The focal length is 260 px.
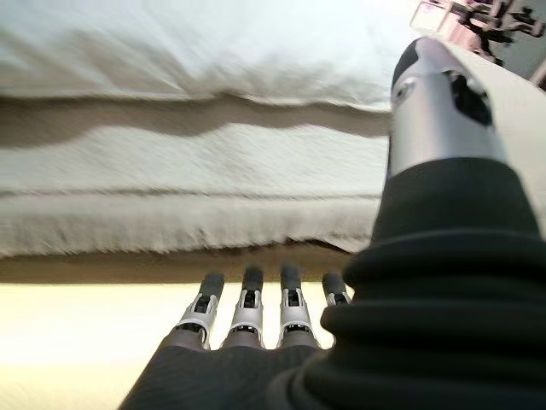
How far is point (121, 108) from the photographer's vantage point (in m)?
0.28

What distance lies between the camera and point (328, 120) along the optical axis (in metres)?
0.35

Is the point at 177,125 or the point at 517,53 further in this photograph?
the point at 517,53

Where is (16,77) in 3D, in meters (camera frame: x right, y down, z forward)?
(-0.209, -0.107, 0.217)

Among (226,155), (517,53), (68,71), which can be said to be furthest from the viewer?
(517,53)

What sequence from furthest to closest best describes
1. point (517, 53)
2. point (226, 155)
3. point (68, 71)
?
point (517, 53)
point (226, 155)
point (68, 71)

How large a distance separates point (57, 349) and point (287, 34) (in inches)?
20.12

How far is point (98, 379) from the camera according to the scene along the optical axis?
0.36 meters

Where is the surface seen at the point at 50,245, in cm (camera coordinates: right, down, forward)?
(-22.8, 4.2, 27.6)

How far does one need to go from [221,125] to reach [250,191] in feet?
0.28

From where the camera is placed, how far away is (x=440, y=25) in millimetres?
2296

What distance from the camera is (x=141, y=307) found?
37.6cm

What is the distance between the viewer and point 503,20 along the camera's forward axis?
6.656ft

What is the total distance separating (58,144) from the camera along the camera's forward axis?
270 millimetres

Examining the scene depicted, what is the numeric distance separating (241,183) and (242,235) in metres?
0.06

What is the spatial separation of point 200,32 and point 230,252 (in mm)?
239

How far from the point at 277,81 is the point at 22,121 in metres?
0.26

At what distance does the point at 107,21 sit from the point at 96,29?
0.01 m

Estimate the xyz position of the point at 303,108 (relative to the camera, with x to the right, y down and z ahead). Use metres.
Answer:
(0.046, -0.126, 0.337)

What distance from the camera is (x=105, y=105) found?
0.28 m

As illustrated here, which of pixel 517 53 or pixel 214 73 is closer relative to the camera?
pixel 214 73

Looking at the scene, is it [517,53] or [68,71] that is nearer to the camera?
[68,71]

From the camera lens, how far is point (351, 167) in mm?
365
